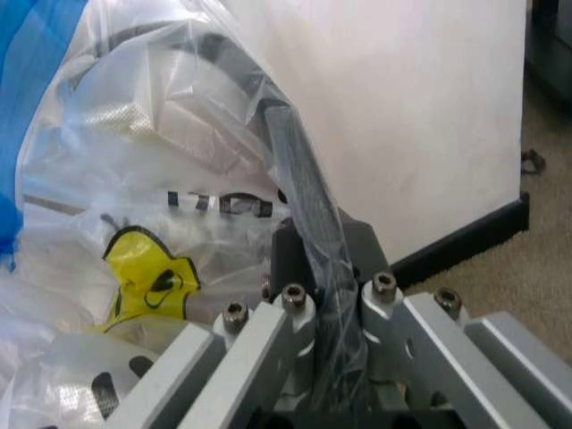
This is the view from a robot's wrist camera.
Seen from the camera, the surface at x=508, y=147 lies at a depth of 17.1 in.
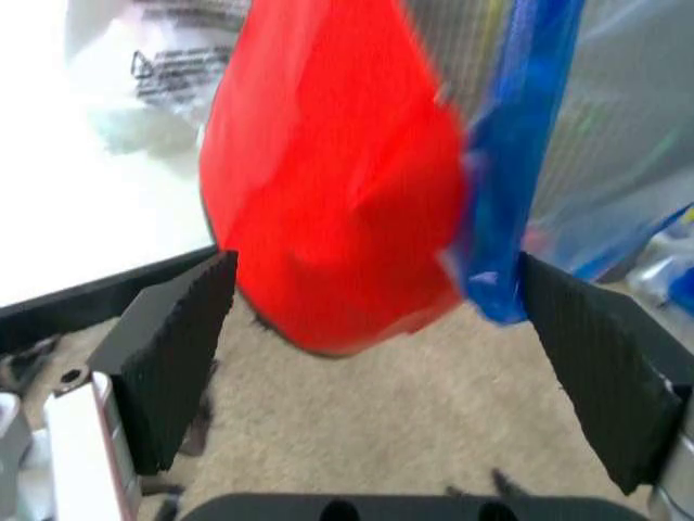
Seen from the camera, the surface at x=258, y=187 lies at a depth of 6.8 in.
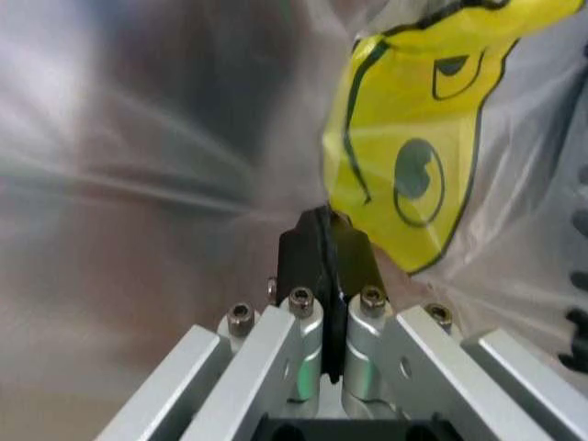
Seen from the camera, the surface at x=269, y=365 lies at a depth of 2.6 in.
